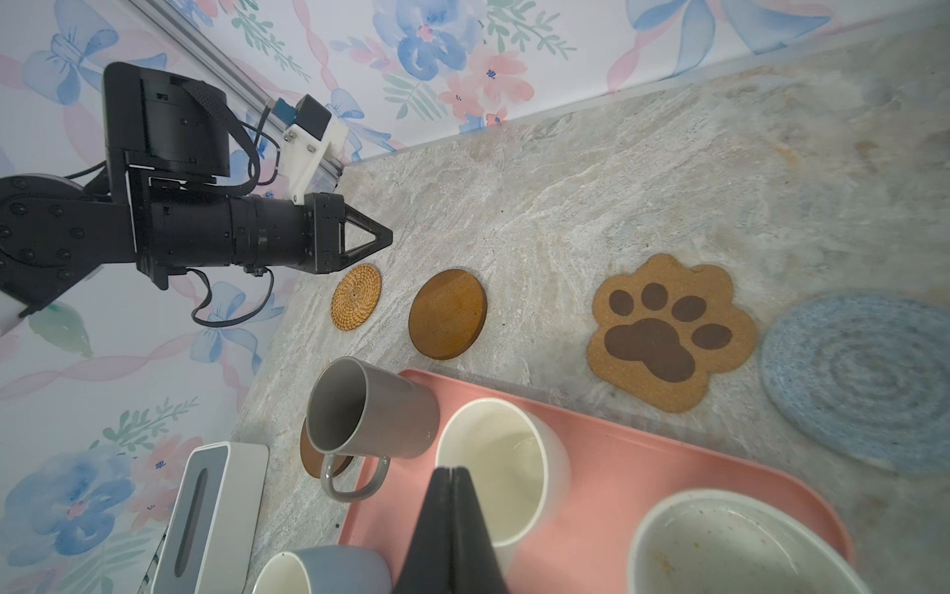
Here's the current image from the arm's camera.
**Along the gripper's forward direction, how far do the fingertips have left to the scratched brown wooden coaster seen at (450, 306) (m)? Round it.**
I'd say 0.30 m.

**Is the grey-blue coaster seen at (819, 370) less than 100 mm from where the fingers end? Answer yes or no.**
No.

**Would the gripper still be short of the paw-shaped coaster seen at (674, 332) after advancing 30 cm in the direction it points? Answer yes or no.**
No.

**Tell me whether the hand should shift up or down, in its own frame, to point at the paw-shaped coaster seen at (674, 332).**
It's down in the gripper's frame.

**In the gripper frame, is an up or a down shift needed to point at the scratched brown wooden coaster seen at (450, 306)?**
The gripper should go down.

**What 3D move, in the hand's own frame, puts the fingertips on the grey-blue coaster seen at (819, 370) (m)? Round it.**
The gripper should go 0.25 m to the right, 0.05 m down and 0.11 m forward.

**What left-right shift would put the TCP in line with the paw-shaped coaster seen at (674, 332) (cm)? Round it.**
Around 19 cm to the right.

